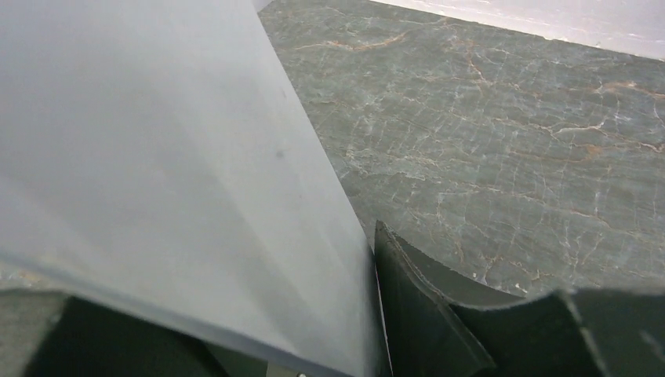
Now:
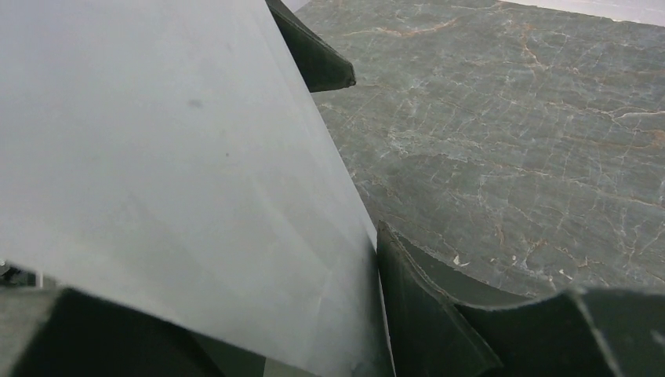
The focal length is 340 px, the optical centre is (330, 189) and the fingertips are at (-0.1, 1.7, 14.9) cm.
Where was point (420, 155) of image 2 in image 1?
[380, 175]
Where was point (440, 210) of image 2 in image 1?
[402, 230]
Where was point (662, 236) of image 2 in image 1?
[599, 245]
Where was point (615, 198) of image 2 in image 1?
[558, 211]
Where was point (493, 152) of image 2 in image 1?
[448, 169]
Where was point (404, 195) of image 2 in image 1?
[366, 217]
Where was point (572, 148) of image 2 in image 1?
[518, 163]
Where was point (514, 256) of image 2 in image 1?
[474, 273]
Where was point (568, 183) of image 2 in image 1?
[518, 198]
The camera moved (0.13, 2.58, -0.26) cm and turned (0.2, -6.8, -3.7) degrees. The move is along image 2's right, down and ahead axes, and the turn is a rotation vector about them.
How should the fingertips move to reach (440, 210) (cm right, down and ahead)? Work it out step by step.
In image 1: (402, 230)
Lens distortion: small
With the camera's turn undone = (402, 230) rotated by (-0.2, 6.8, 3.7) degrees = (442, 239)
Parallax in y = 239 − 210 = 29 px
Pixels from centre = 239 − 189 = 50 px
Depth = (focal length × move down − pixels from centre × move ahead) ÷ parallax = (340 × 2.58 − 50 × (-0.26)) ÷ 29 = (877.2 − (-13)) ÷ 29 = 890.2 ÷ 29 = 30.7 cm
Right of the camera = (x − centre x) × depth ÷ focal length = (440 − 330) × 30.7 ÷ 340 = 9.9 cm
Down from the camera = (y − centre y) × depth ÷ focal length = (210 − 189) × 30.7 ÷ 340 = 1.9 cm
From the fingertips = (right, down, depth) − fingertips = (9.9, 1.9, 30.7) − (-0.1, 1.7, 14.9) = (10.0, 0.2, 15.8) cm
Would closing now pinch that exact spot? no
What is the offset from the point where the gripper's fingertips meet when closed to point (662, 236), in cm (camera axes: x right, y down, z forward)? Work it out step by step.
In image 1: (599, 245)
Lens distortion: small
With the camera's turn undone = (599, 245) rotated by (-0.2, 6.8, 3.7) degrees = (667, 273)
Parallax in y = 273 − 236 = 37 px
Pixels from centre = 273 − 189 = 84 px
Depth = (focal length × move down − pixels from centre × move ahead) ÷ parallax = (340 × 2.58 − 84 × (-0.26)) ÷ 37 = (877.2 − (-21.84)) ÷ 37 = 899.04 ÷ 37 = 24.3 cm
Right of the camera ≈ 24.0 cm
Down from the camera ≈ 3.3 cm
From the fingertips = (right, down, depth) − fingertips = (24.0, 3.3, 24.3) − (-0.1, 1.7, 14.9) = (24.1, 1.6, 9.4) cm
Would closing now pinch that exact spot? no
